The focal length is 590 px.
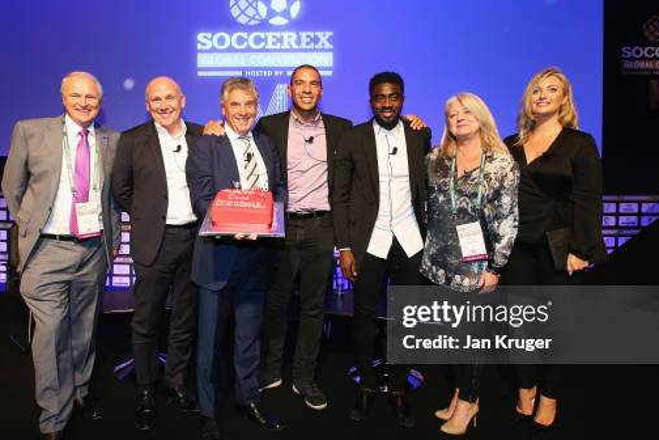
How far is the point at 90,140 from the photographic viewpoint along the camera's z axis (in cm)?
270

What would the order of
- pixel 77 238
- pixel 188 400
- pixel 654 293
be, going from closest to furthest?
1. pixel 77 238
2. pixel 188 400
3. pixel 654 293

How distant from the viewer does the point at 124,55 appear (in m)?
4.90

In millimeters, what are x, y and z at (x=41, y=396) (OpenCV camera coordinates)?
(-1249, 762, 2491)

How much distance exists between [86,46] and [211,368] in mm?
3468

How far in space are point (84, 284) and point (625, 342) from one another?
3.70 metres

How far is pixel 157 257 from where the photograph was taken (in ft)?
9.58

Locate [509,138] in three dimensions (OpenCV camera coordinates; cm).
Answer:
(91, -41, 300)

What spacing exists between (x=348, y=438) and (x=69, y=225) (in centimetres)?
159

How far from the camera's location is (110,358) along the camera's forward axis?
4017 millimetres

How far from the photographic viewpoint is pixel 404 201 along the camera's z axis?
285cm

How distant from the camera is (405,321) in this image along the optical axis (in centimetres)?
301

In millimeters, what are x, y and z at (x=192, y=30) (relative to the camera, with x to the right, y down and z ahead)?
(-1129, -1559, 4861)

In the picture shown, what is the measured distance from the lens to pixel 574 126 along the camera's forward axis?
2.81 m

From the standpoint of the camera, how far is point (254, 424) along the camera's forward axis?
2835 millimetres

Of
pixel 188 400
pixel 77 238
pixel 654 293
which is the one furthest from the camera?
pixel 654 293

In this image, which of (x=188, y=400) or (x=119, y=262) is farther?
(x=119, y=262)

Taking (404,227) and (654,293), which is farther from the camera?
(654,293)

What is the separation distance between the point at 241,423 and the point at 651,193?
405cm

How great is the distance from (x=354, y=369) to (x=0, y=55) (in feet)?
13.0

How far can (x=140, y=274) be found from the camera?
294 cm

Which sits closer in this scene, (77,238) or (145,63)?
(77,238)

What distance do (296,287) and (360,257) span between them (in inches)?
77.7
